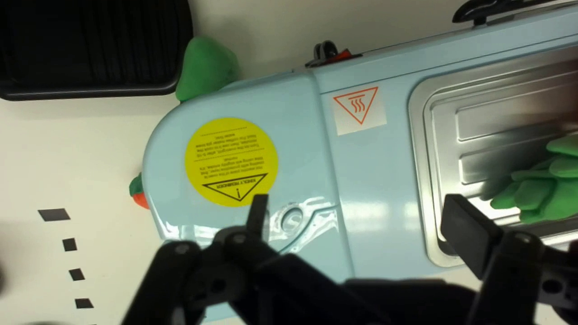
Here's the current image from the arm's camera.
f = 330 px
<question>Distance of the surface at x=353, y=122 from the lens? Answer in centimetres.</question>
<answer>Maybe 23.1 centimetres.</answer>
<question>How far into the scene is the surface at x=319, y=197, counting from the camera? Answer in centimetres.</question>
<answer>Roughly 24.1 centimetres.</answer>
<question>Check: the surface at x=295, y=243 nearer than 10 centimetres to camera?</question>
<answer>No.</answer>
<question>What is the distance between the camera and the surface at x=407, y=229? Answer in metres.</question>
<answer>About 0.256 metres.</answer>
